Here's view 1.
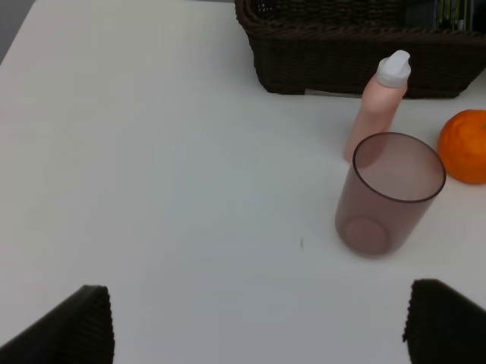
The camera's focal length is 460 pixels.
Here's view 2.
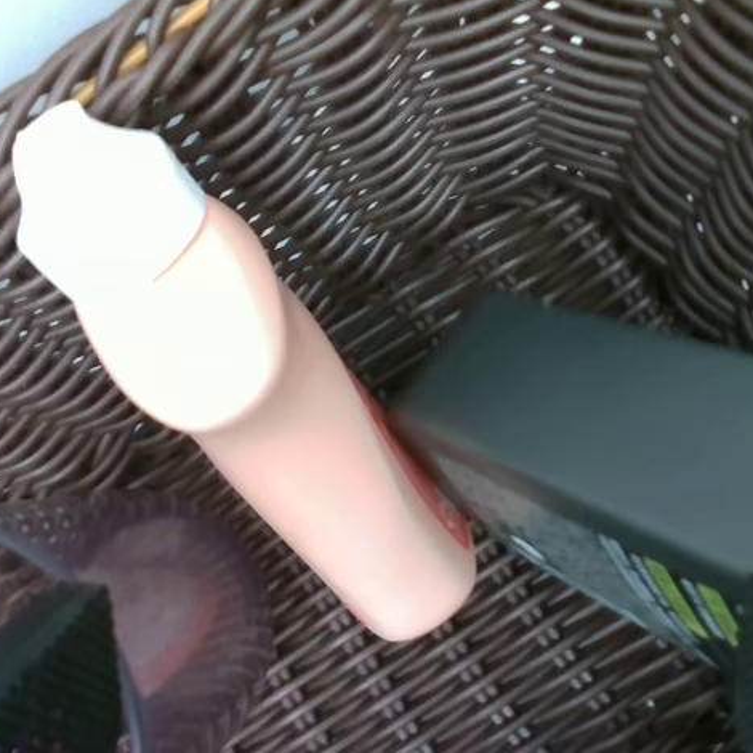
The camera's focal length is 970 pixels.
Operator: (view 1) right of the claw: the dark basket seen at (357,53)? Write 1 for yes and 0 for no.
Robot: 1
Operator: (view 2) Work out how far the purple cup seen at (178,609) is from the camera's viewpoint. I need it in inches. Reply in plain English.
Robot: Depth: 7 inches.
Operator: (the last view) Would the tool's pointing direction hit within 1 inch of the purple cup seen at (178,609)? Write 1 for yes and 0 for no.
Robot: 0
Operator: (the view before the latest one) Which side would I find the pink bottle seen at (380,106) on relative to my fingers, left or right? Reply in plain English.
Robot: Looks like right.
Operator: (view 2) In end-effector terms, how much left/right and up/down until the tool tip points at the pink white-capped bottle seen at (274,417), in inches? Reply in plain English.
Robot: About 1 inch left and 0 inches up.
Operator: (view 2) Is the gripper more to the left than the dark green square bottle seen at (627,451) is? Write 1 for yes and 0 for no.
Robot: 1
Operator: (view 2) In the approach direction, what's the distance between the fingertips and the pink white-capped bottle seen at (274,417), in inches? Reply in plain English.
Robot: 2 inches in the pointing direction.
